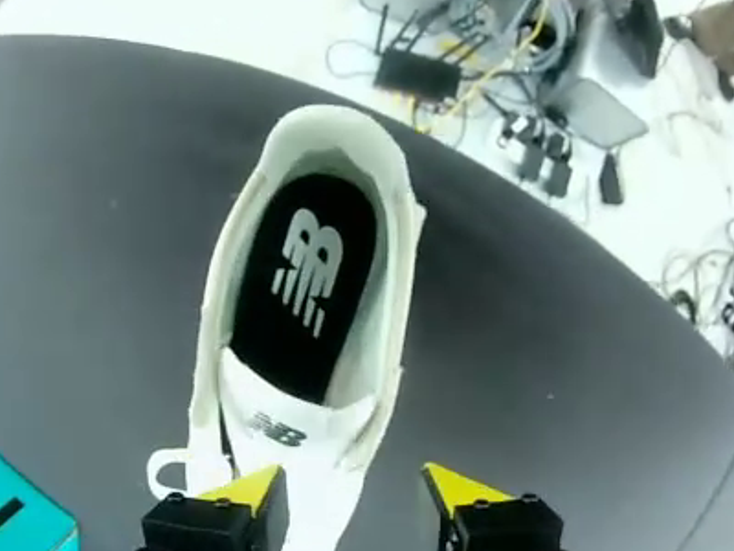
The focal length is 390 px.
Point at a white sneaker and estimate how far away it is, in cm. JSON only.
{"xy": [309, 287], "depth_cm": 18.9}
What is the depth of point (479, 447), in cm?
24.6
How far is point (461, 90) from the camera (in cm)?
80.2
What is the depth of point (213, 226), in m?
0.22
